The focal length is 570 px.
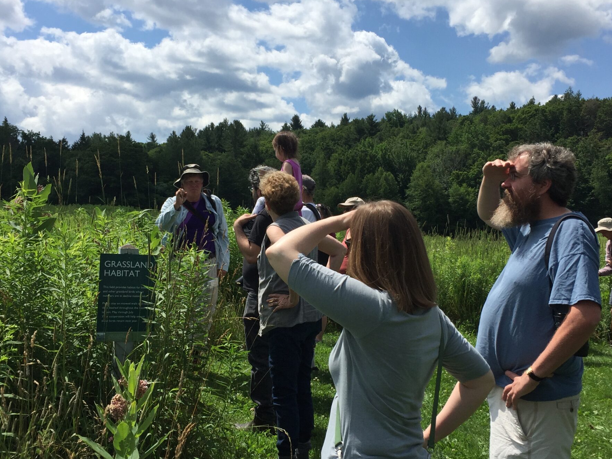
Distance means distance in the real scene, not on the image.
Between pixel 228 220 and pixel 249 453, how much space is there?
7587 millimetres

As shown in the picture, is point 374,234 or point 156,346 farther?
point 156,346

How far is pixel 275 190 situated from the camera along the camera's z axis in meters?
3.82

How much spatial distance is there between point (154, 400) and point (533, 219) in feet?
7.35

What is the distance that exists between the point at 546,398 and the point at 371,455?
103 cm

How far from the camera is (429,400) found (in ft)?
20.3

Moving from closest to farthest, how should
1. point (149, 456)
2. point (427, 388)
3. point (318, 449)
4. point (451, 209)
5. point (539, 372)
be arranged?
point (539, 372) → point (149, 456) → point (318, 449) → point (427, 388) → point (451, 209)

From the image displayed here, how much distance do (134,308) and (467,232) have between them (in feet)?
41.1

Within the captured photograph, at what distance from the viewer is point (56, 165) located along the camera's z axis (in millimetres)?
8212

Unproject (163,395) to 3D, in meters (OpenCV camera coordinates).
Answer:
(-0.80, 0.94, 3.22)

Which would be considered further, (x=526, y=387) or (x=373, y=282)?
(x=526, y=387)

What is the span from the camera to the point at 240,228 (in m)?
5.07

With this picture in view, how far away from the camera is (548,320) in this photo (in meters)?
2.56

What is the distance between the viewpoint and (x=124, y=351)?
10.6 feet

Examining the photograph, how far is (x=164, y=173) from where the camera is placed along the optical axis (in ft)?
32.4

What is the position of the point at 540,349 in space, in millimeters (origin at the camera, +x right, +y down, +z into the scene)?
(1067, 548, 2548)

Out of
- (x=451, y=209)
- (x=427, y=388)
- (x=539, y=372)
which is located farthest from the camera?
(x=451, y=209)

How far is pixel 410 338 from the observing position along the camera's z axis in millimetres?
1942

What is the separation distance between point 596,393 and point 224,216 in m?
5.19

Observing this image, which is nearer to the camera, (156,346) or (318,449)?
(156,346)

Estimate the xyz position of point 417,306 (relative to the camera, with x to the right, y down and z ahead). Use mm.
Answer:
(390, 268, 1964)

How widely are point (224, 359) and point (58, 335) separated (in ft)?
3.36

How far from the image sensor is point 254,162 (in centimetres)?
5614
